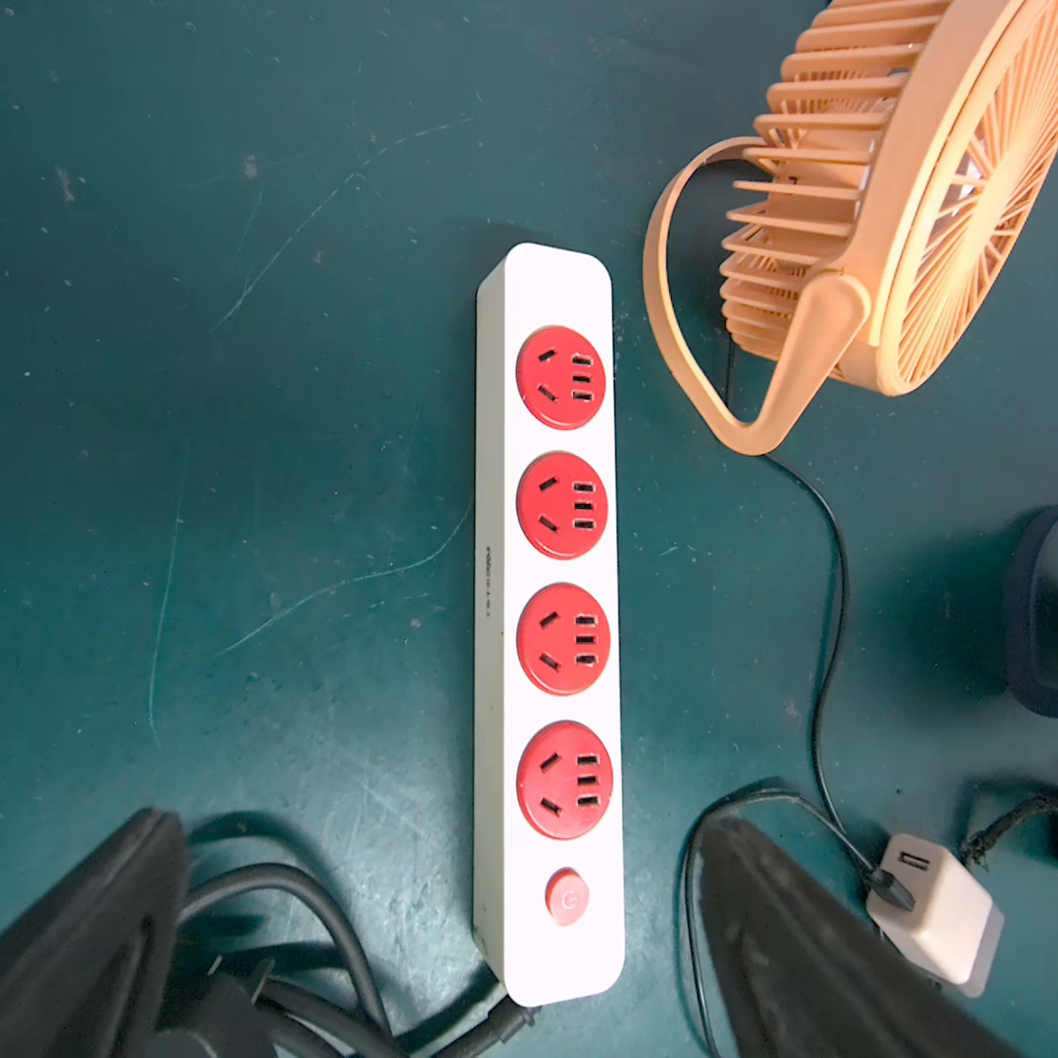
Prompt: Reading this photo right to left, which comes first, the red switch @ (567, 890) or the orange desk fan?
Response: the orange desk fan

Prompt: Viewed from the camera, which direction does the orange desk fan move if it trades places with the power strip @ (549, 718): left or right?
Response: left

